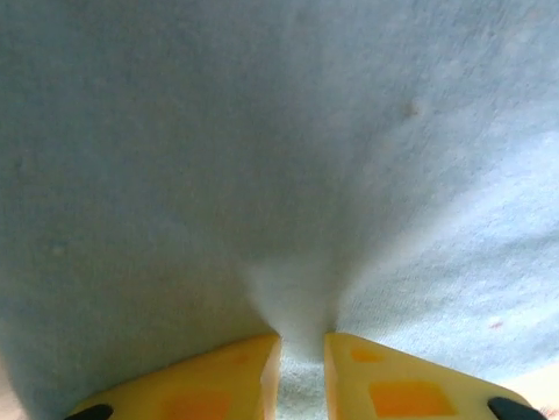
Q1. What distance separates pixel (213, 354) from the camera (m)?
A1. 0.082 meters from the camera.

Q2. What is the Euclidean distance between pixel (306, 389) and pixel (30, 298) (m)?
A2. Best guess: 0.062 meters.

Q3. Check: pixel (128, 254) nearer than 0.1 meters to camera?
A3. yes

